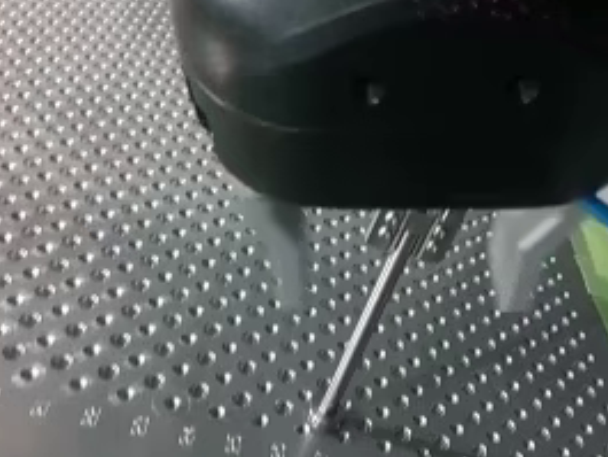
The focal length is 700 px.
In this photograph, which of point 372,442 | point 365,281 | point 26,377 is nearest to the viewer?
point 26,377

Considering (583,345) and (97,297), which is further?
(583,345)

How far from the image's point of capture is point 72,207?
0.400 m

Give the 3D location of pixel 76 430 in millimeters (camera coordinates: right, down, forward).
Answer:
(-92, 82, 286)

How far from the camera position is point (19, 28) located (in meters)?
0.545

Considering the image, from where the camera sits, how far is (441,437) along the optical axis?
1.105 feet

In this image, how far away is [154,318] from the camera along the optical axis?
0.346m

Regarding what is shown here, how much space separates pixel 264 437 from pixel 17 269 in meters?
0.147

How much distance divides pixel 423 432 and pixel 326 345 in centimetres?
6.7

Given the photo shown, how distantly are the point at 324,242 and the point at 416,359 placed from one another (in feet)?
0.340

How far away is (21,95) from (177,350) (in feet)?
0.776

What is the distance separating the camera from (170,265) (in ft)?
1.249

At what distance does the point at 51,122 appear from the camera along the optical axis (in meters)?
0.458

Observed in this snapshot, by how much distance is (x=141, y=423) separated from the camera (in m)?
0.296

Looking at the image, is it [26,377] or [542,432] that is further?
[542,432]

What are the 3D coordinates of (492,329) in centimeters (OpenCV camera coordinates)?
(11.4, 6.1, 41.5)

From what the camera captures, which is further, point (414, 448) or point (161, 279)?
point (161, 279)

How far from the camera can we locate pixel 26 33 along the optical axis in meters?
0.542

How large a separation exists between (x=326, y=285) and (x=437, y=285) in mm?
77

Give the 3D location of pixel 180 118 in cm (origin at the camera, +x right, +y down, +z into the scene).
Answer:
(-8.7, -7.8, 50.7)

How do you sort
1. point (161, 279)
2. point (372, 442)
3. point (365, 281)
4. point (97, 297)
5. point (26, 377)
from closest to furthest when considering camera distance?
point (26, 377) → point (372, 442) → point (97, 297) → point (161, 279) → point (365, 281)

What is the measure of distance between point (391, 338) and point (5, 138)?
0.258 meters

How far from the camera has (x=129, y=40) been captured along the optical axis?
0.584 meters
